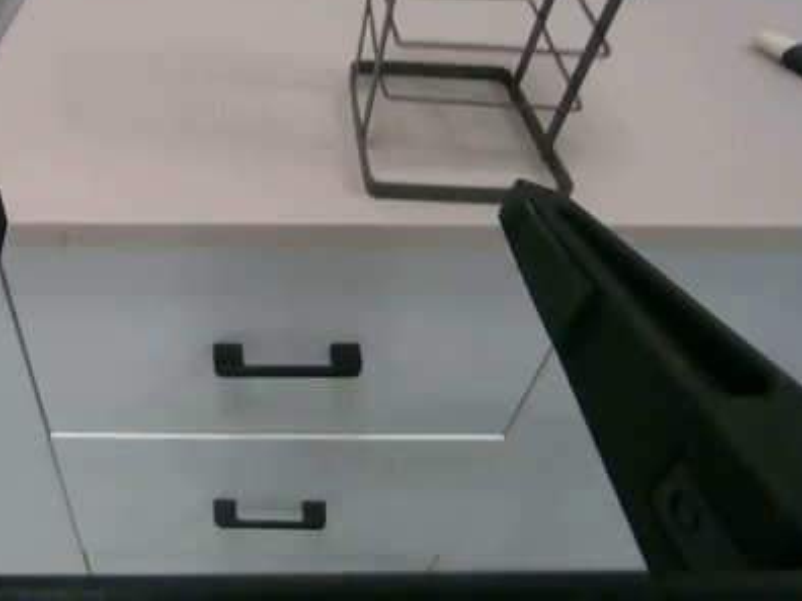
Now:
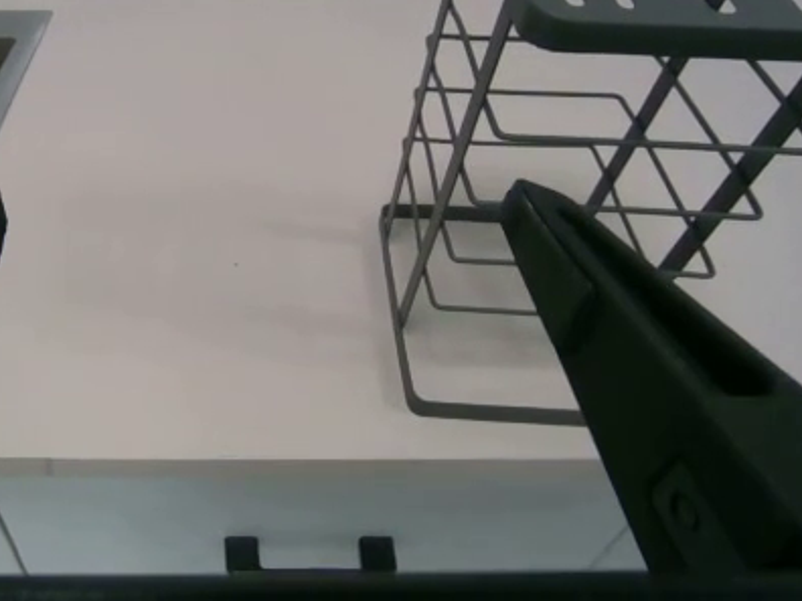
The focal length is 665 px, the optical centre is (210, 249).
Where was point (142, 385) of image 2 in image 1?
[139, 177]
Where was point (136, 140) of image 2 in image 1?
[135, 22]
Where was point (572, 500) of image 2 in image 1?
[512, 291]
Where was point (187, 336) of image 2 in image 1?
[178, 147]
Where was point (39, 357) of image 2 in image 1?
[50, 159]
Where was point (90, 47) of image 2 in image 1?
out of view
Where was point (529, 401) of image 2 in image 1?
[471, 188]
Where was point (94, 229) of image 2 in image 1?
[97, 79]
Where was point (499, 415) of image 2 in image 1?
[444, 196]
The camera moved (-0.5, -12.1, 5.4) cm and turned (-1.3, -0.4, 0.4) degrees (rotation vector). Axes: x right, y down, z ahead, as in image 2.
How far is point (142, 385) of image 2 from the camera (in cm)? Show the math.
In image 1: (139, 177)
Lens distortion: small
Without the rotation = (139, 177) rotated by (1.3, 0.4, -0.4) degrees = (143, 162)
Parallax in y = 162 − 385 = -223 px
Pixels from centre = 162 − 249 = -87 px
Depth = (focal length × move down − pixels from centre × move ahead) / parallax = (665 × (-12.1) − (-87) × 5.4) / (-223) = (-8046.5 − (-469.8)) / (-223) = -7576.7 / (-223) = 34.0 cm
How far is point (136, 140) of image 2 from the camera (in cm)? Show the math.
In image 1: (135, 22)
Lens distortion: small
Without the rotation = (135, 22) rotated by (1.3, 0.4, -0.4) degrees = (137, 6)
Parallax in y = 6 − 140 = -134 px
Pixels from centre = 6 − 249 = -243 px
Depth = (focal length × move down − pixels from centre × move ahead) / parallax = (665 × (-12.1) − (-243) × 5.4) / (-134) = (-8046.5 − (-1312.2)) / (-134) = -6734.3 / (-134) = 50.3 cm
